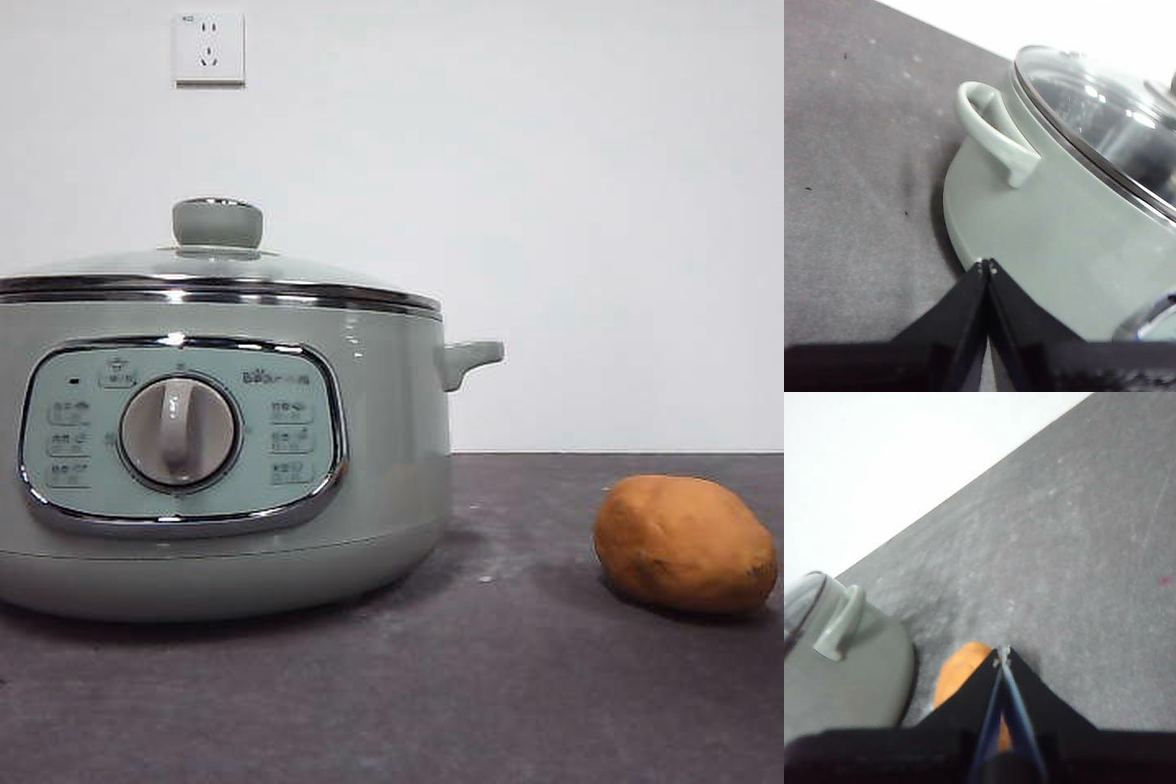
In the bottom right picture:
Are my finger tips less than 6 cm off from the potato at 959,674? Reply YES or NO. NO.
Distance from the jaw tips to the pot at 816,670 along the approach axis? 14.5 cm.
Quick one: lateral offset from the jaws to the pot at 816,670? 15.3 cm left.
